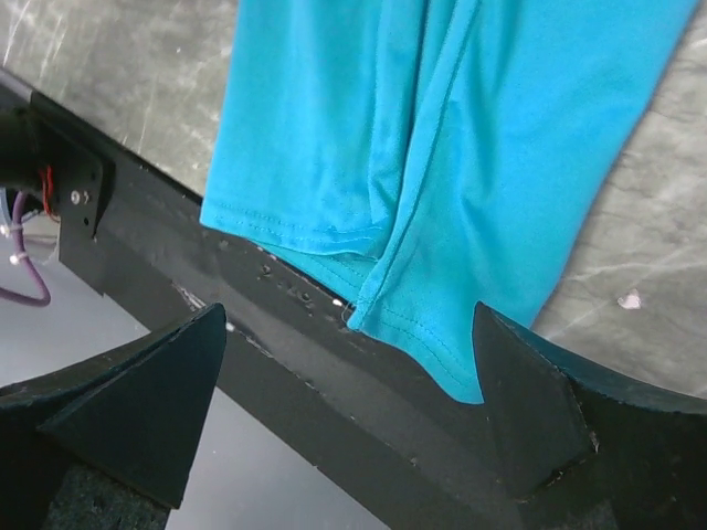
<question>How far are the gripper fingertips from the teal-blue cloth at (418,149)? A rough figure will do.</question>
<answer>Approximately 0.09 metres</answer>
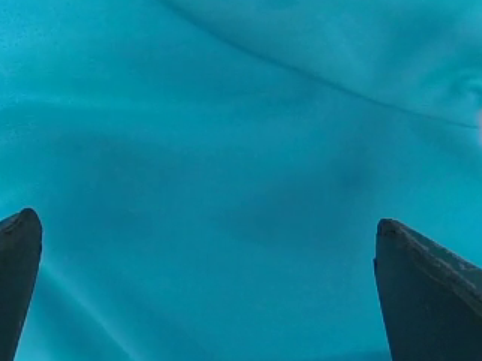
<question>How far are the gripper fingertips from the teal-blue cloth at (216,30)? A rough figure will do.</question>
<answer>Approximately 0.07 metres</answer>
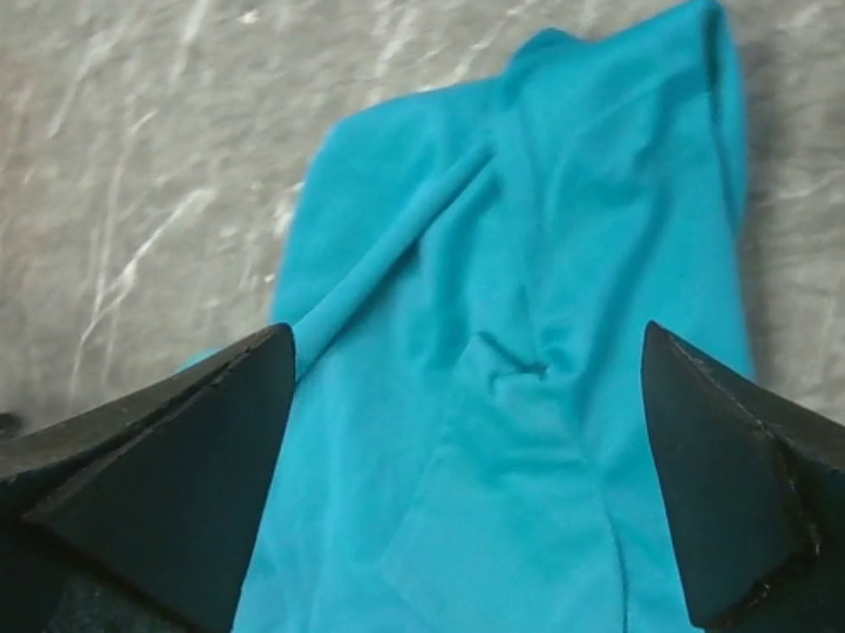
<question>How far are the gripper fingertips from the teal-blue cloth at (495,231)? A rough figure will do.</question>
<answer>Approximately 0.17 metres</answer>
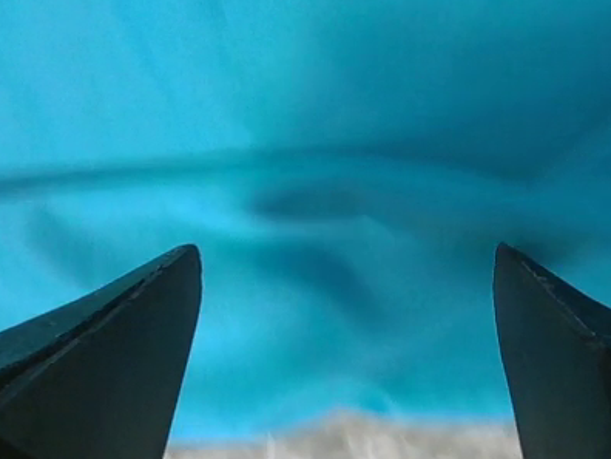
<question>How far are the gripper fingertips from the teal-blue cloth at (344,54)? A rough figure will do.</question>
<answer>Approximately 0.05 metres</answer>
